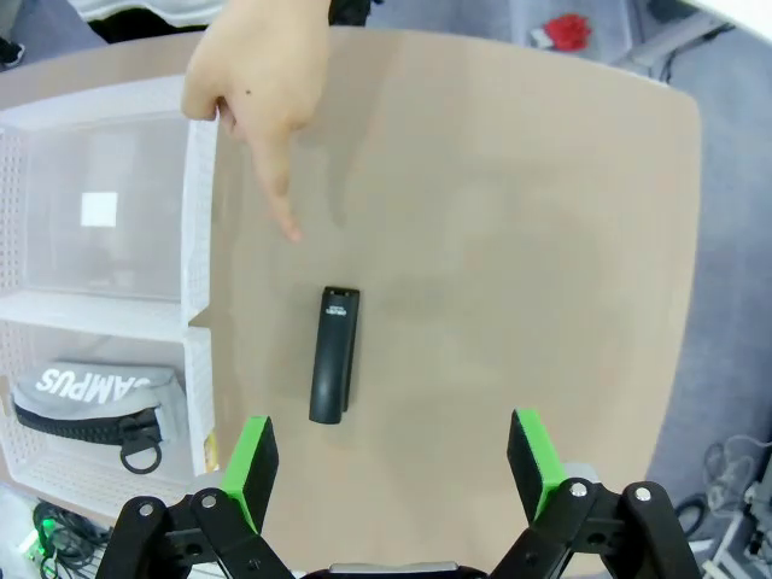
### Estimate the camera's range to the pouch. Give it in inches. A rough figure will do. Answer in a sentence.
The depth is 15 inches.

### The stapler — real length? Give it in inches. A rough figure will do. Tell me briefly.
About 5 inches.

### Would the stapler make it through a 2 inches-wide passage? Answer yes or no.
Yes

